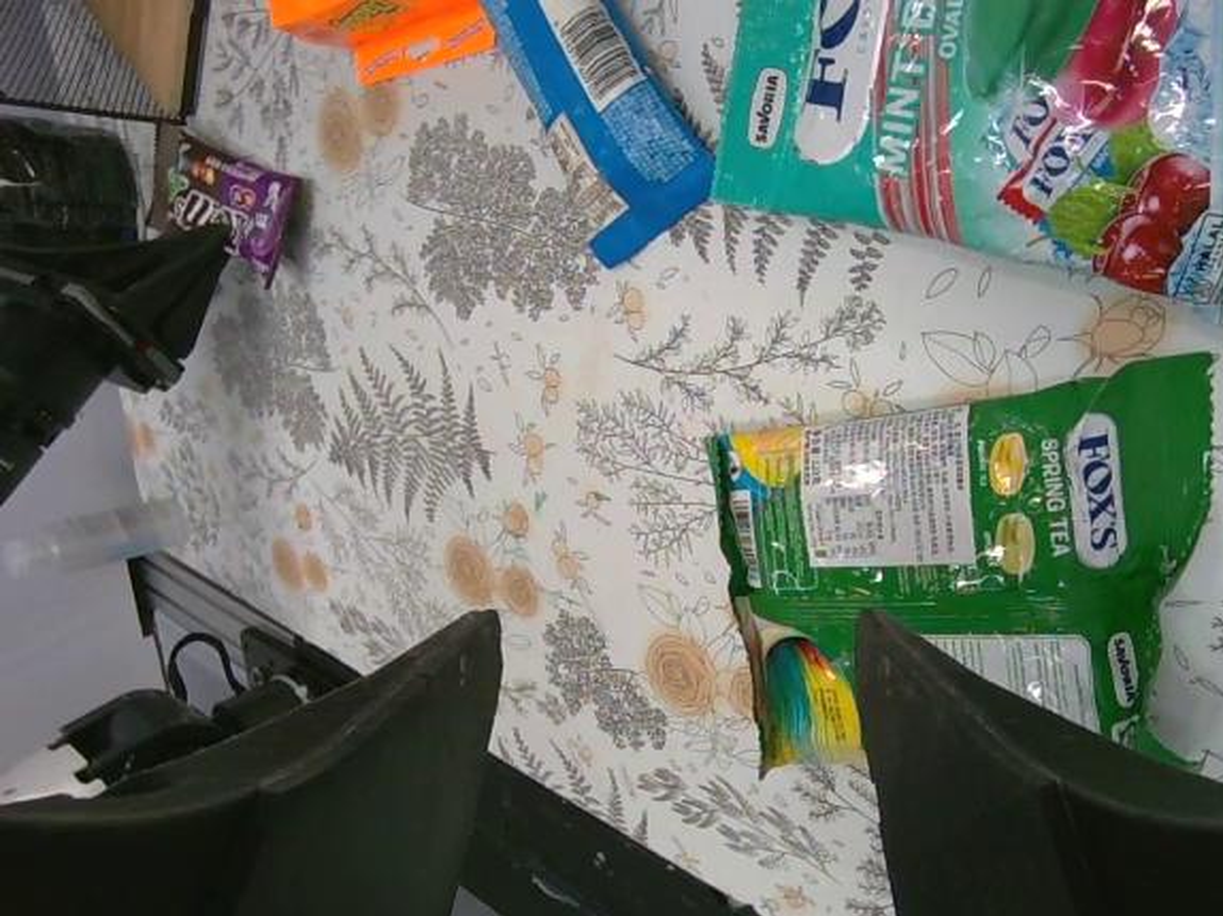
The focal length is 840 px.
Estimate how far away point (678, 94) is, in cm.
30.2
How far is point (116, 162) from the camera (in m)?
0.578
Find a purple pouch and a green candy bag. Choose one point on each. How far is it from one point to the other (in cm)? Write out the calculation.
Purple pouch: pixel (216, 186), depth ≈ 48.0 cm
Green candy bag: pixel (1019, 527), depth ≈ 24.3 cm
Gap across the image ≈ 41.7 cm
Depth gap = 48.0 - 24.3 = 23.7 cm
Total distance = √(gap across the image² + depth gap²) = √(41.7² + 23.7²) = 48.0 cm
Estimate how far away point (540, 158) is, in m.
0.351
